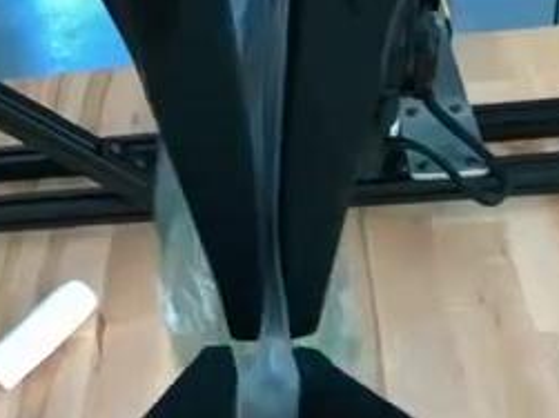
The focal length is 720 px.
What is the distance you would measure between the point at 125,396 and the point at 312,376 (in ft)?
1.115

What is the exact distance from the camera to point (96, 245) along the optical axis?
492mm

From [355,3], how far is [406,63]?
0.366 m

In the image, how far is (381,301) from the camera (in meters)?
0.447

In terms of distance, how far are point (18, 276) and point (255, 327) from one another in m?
0.426

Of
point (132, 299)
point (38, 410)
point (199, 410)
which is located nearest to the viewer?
point (199, 410)

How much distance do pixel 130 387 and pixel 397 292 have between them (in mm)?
172

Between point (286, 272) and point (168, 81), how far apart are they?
0.027 meters

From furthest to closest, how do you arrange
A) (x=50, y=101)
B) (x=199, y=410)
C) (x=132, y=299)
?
(x=50, y=101), (x=132, y=299), (x=199, y=410)

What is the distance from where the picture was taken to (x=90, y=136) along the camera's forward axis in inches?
18.58

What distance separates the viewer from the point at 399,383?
1.334 ft

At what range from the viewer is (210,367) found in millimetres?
95

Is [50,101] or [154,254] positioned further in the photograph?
[50,101]

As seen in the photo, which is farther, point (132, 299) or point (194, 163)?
point (132, 299)

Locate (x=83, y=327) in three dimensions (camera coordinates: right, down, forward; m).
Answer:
(-0.125, 0.076, 0.444)

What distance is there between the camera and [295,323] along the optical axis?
9.2cm

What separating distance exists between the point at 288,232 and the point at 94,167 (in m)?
0.403

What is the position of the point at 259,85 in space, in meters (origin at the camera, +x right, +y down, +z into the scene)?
(-0.003, -0.015, 0.090)

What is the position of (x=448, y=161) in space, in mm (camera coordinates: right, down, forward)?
(107, -30, 481)

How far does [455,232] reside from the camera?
18.96 inches

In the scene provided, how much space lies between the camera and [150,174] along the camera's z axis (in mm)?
489

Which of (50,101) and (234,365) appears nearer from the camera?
(234,365)

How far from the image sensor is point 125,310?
0.452 m
